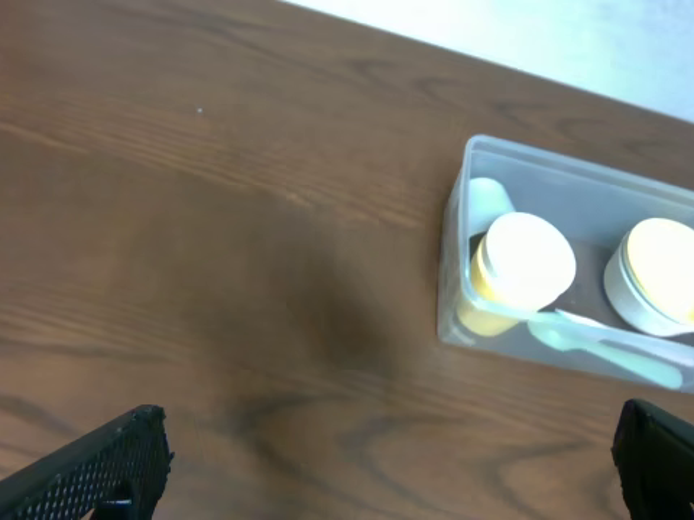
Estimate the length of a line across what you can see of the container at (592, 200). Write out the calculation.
Actual size ≈ 19.5 cm
Edge pixels: (614, 376), (656, 183)
Apparent size = √((656 - 614)² + (376 - 183)²) = 198 px
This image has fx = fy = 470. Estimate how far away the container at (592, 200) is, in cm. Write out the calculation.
Depth = focal length · actual size / apparent size = 470 · 19.5 / 198 = 46.3 cm
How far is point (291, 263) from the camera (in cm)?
43.4
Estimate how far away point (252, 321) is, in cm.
39.6
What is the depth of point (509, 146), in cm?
44.4
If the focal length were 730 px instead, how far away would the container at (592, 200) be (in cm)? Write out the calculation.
Depth = focal length · actual size / apparent size = 730 · 19.5 / 198 = 71.9 cm
